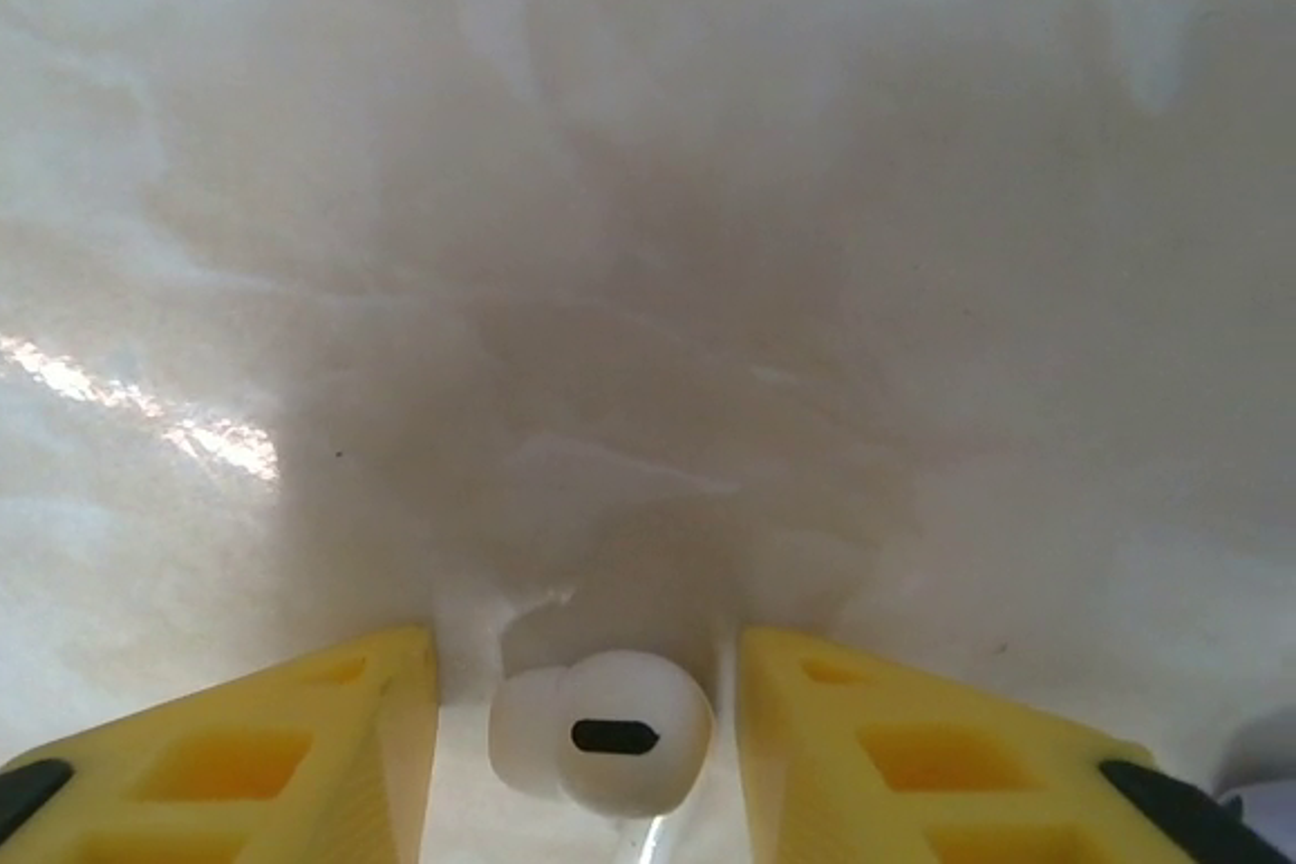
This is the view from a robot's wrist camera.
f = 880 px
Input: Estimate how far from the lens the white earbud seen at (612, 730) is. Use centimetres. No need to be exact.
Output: 8 centimetres
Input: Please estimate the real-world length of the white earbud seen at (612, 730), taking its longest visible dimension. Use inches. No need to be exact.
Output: 1 inch
